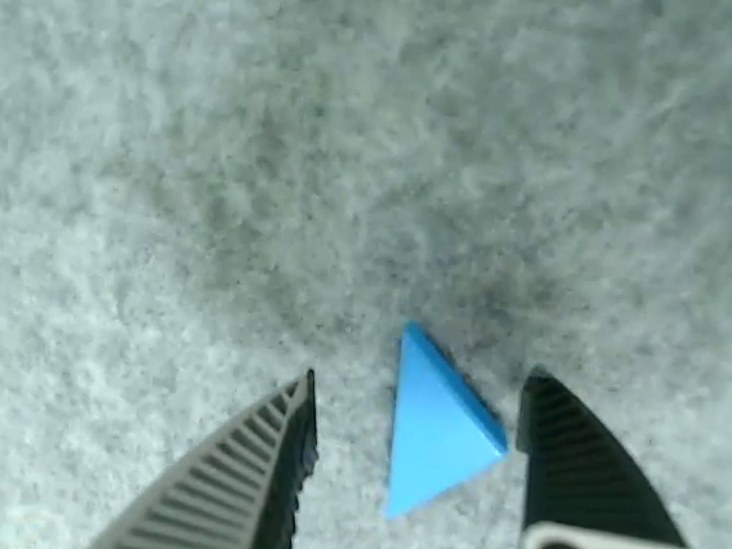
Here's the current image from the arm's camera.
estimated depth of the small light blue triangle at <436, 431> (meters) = 0.129
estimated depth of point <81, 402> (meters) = 0.148
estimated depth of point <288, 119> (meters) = 0.116
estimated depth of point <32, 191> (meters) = 0.137
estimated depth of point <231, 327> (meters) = 0.135
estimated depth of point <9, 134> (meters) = 0.135
